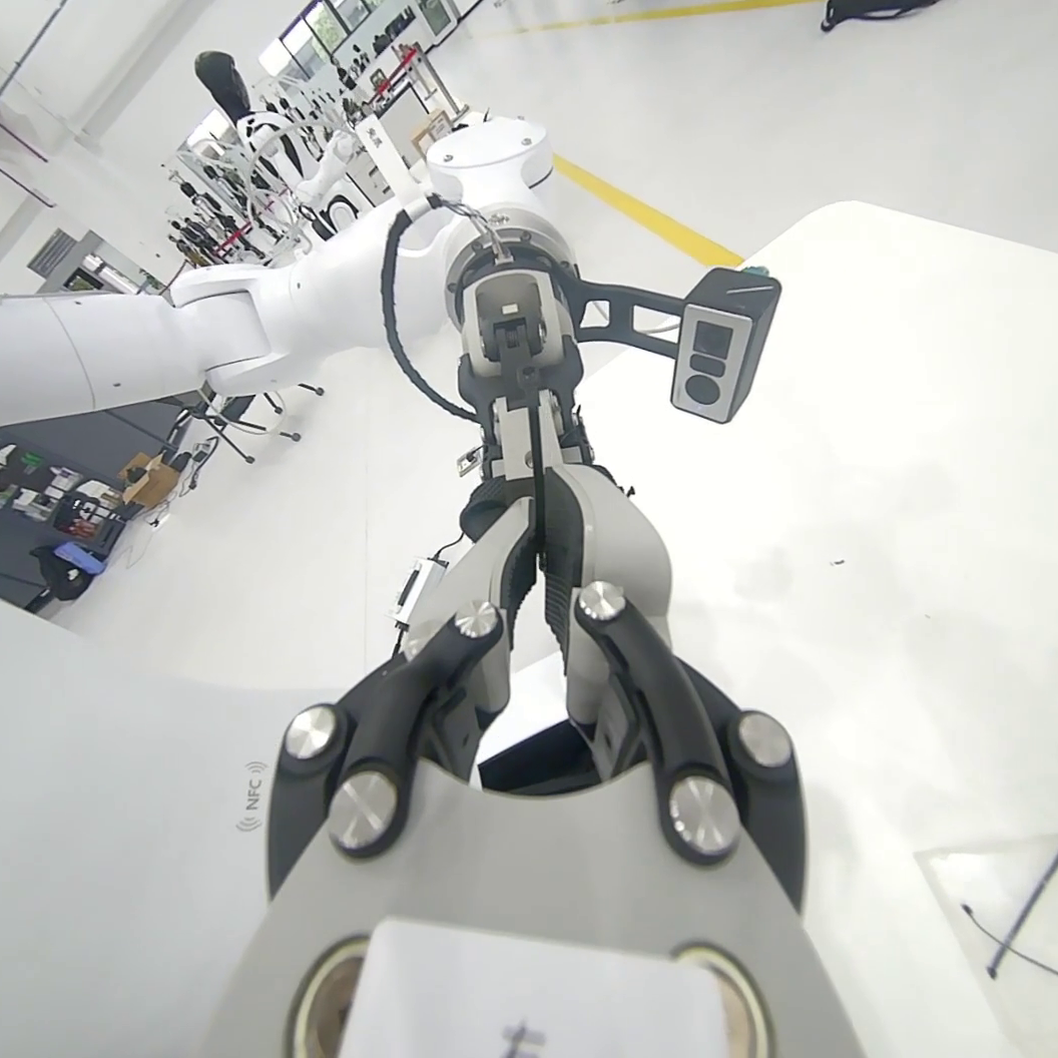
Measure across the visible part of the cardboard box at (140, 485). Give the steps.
Actual span ≈ 45.8 cm
Opposite edges: (125, 501), (164, 462)
Span in pixels = √((164 − 125)² + (501 − 462)²) = 55 px
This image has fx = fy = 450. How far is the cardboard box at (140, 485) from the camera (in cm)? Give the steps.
Distance = focal length × actual span / span in pixels = 450 × 45.8 / 55 = 374.7 cm
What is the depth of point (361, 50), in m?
5.301
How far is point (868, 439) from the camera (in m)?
0.480
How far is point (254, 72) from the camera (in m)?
5.309
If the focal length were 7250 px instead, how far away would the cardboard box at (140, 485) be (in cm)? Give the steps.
Distance = focal length × actual span / span in pixels = 7250 × 45.8 / 55 = 6037.3 cm
